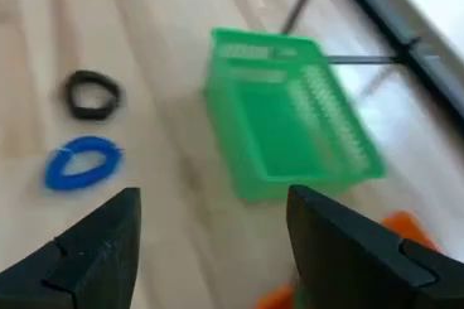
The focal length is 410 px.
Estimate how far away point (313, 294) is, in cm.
9.2
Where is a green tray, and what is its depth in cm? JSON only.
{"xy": [294, 140], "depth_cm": 37.9}
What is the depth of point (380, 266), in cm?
6.6
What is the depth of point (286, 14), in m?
0.512
